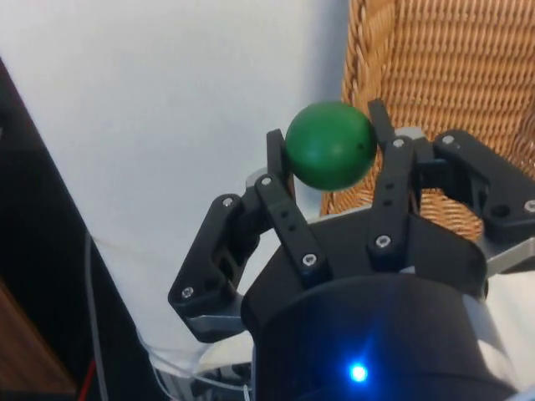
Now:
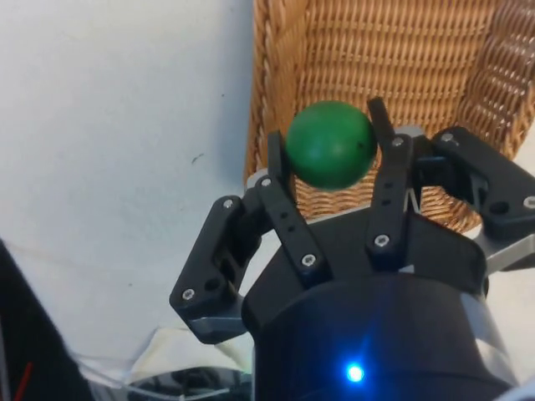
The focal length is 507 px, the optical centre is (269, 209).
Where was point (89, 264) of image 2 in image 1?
[170, 267]
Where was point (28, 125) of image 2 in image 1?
[132, 151]
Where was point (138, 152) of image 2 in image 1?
[224, 174]
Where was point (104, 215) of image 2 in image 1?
[188, 226]
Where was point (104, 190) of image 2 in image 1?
[190, 205]
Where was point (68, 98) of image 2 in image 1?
[169, 129]
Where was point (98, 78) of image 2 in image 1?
[196, 114]
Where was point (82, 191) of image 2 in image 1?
[171, 206]
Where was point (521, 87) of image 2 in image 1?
out of view
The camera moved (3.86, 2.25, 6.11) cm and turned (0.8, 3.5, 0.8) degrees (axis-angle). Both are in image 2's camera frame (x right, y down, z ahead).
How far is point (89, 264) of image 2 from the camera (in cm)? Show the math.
Match in image 1: (170, 267)
Lens distortion: small
With the camera's turn undone = (170, 267) rotated by (-0.8, -3.5, -0.8) degrees = (138, 277)
Shift in x = 138 - 89 = 49 px
Pixels from centre = 138 - 269 = -131 px
Depth = (focal length * move right - pixels from centre * move ahead) / shift = (507 * 3.86 - (-131) * 6.11) / 49 = (1957.02 - (-800.41)) / 49 = 2757.43 / 49 = 56.3 cm
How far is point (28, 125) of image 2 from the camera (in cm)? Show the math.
Match in image 1: (132, 151)
Lens distortion: small
With the camera's turn undone = (132, 151) rotated by (-0.8, -3.5, -0.8) degrees = (98, 159)
Shift in x = 98 - 28 = 70 px
Pixels from centre = 98 - 269 = -171 px
Depth = (focal length * move right - pixels from centre * move ahead) / shift = (507 * 3.86 - (-171) * 6.11) / 70 = (1957.02 - (-1044.81)) / 70 = 3001.83 / 70 = 42.9 cm
